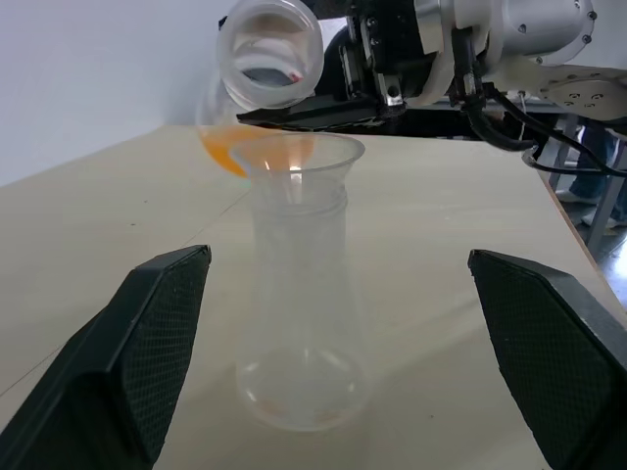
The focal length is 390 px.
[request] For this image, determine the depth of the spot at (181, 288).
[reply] 8.1 centimeters
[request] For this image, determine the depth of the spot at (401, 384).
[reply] 23.5 centimeters
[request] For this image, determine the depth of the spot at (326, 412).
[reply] 21.6 centimeters
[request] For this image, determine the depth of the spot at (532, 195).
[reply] 51.4 centimeters
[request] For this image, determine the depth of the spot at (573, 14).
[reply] 20.6 centimeters
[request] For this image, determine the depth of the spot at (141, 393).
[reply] 6.3 centimeters
